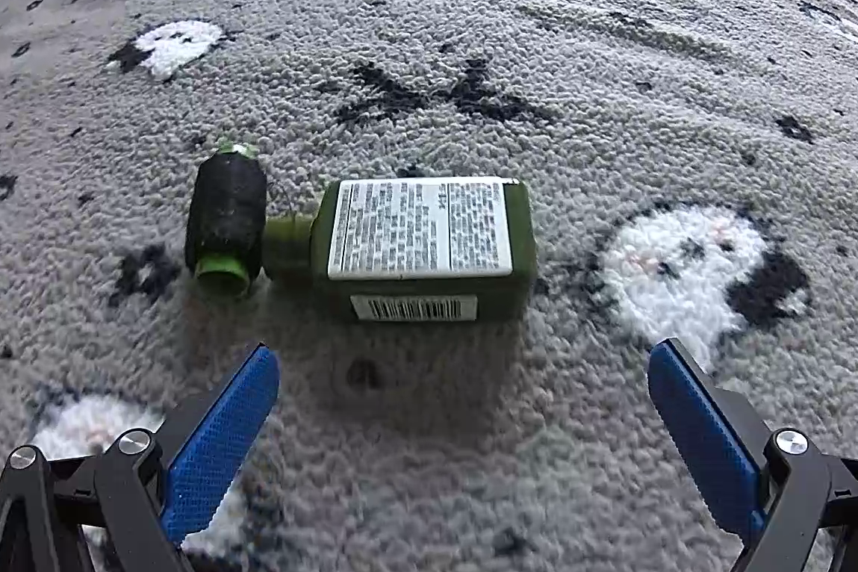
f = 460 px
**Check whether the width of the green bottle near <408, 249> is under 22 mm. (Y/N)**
N

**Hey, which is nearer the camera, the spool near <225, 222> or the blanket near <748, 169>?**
spool

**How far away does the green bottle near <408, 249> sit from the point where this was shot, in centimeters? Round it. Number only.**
13

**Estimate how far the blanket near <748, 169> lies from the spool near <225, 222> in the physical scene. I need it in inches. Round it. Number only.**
9

